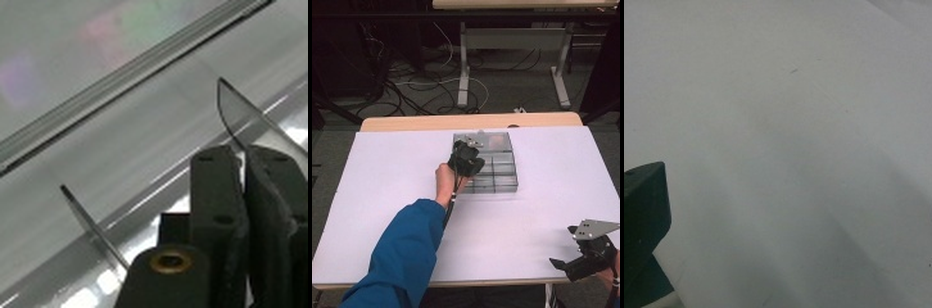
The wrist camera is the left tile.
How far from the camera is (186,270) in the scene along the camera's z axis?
0.07 m

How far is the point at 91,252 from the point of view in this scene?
0.15m

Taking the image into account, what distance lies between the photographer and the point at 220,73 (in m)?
0.16

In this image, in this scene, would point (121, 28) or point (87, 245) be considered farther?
point (121, 28)

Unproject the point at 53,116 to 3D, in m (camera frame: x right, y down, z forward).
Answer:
(-0.025, -0.009, 0.129)

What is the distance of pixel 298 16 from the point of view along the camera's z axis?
0.16 m

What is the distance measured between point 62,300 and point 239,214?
0.262 ft

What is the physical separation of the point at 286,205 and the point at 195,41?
0.222 ft

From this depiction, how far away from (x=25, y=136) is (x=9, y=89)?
6.9 centimetres

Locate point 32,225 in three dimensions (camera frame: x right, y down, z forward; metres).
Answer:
(-0.037, 0.022, 0.153)

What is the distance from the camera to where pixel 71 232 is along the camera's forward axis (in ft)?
0.51

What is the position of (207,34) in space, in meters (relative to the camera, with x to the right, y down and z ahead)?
(0.015, -0.033, 0.140)

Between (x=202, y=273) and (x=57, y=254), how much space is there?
9.0cm

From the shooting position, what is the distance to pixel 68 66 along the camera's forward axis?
0.628 feet

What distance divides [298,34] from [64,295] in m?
0.12

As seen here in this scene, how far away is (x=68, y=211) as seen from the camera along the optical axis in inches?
6.18

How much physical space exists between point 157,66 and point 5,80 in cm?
8.0

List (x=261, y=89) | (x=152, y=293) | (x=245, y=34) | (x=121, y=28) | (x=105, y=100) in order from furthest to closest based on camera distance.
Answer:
(x=121, y=28) → (x=261, y=89) → (x=245, y=34) → (x=105, y=100) → (x=152, y=293)

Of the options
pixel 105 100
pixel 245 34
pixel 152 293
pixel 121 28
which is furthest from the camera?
pixel 121 28

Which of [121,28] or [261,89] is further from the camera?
[121,28]

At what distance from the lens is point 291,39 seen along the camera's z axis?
0.17 metres

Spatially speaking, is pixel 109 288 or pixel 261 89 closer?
pixel 109 288

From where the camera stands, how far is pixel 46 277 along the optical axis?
15.0cm
